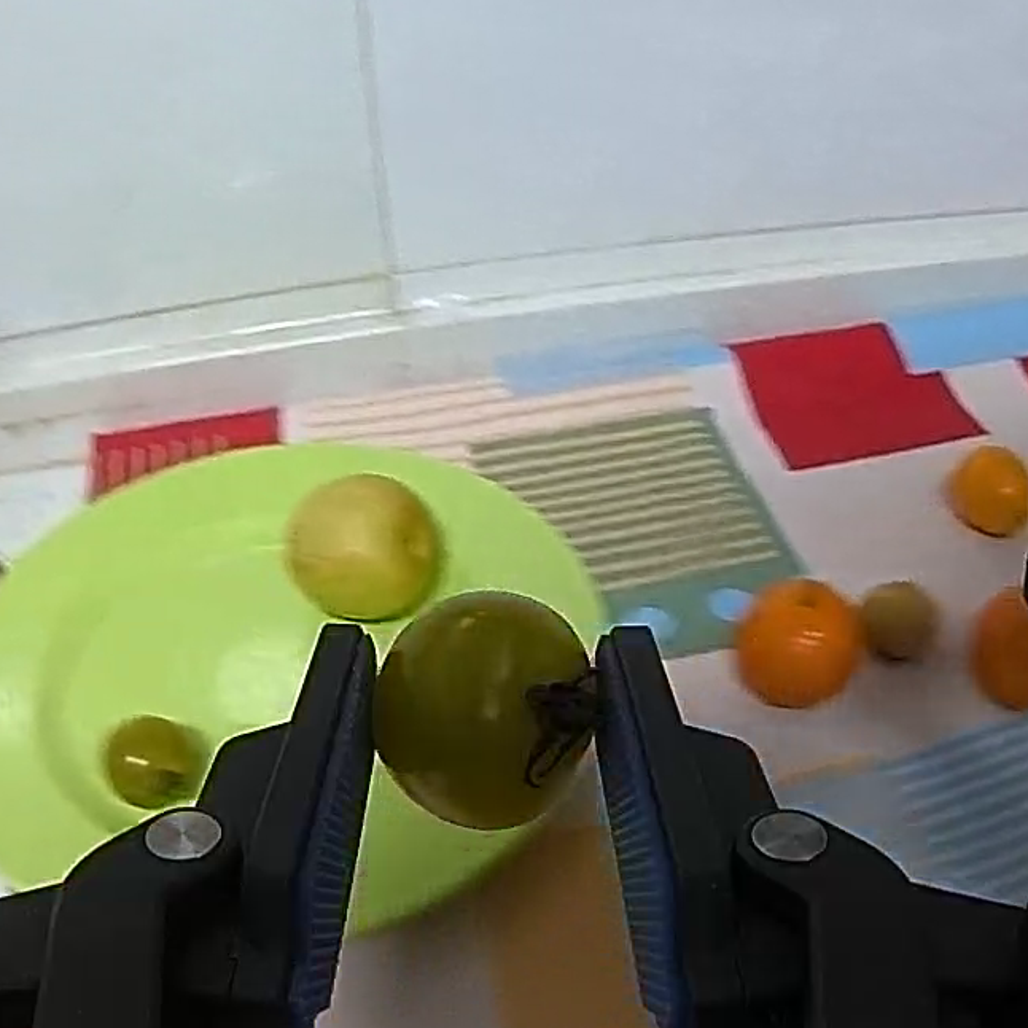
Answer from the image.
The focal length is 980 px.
If a spotlight sweeping sideways lit the small green fruit at (150, 753) first and then the dull green fruit at (481, 726), which way was it moving, right or left? right
With fake shallow focus locked on the nearest part of the scene, which of the pale yellow-green fruit at (365, 546) or the dull green fruit at (481, 726) would look softer? the pale yellow-green fruit
If you spun the picture half a turn, which of the pale yellow-green fruit at (365, 546) or the small green fruit at (150, 753) would sit higher in the frame? the small green fruit
Of the dull green fruit at (481, 726) or the small green fruit at (150, 753), which one would someone be wrong to call the one on the right in this photo? the small green fruit
A shout from the camera bounces off each object. Which of the dull green fruit at (481, 726) or the pale yellow-green fruit at (365, 546) sends its echo back slower? the pale yellow-green fruit
Sorting the pale yellow-green fruit at (365, 546) and the small green fruit at (150, 753) by pixel row counted from the top, largest first, which ends up first in the list: the pale yellow-green fruit at (365, 546) or the small green fruit at (150, 753)? the small green fruit
